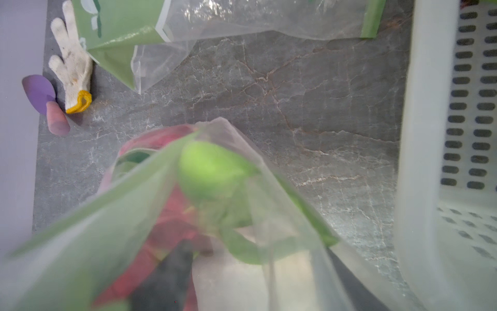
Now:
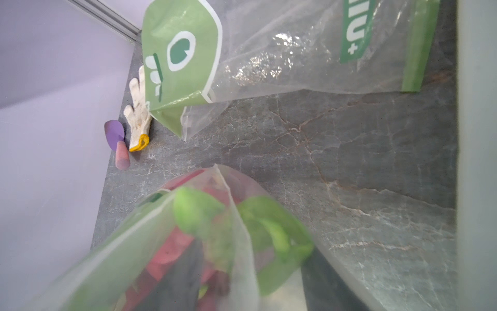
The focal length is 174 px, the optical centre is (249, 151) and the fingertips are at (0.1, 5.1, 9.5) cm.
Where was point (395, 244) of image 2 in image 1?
[347, 175]
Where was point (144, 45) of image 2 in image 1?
out of view
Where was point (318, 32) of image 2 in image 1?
out of view
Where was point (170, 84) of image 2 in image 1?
[111, 13]
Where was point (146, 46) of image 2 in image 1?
out of view
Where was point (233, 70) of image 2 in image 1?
[192, 3]
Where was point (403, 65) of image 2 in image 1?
[364, 10]
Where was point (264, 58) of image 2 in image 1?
out of view
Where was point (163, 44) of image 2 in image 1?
out of view
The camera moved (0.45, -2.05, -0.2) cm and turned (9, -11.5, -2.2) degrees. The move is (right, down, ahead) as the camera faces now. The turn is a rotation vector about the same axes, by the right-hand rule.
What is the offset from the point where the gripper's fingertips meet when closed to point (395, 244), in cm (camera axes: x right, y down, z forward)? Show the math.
In image 1: (347, 175)
Lens distortion: small, but non-square pixels can throw off triangulation
Estimated depth ~ 14.4 cm
Right of the camera ~ 12.1 cm
Down from the camera ~ 7.2 cm
Offset = (right, down, depth) - fingertips = (12.1, 7.2, 14.4) - (0.1, 5.1, 9.5) = (12.0, 2.1, 4.9) cm
Between the fingers? no
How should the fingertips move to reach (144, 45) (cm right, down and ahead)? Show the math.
In image 1: out of view, so can't triangulate
Estimated depth ~ 21.6 cm
Right of the camera ~ -13.1 cm
Down from the camera ~ -12.2 cm
Offset = (right, down, depth) - fingertips = (-13.1, -12.2, 21.6) - (0.1, 5.1, 9.5) = (-13.2, -17.3, 12.1) cm
Between the fingers? no
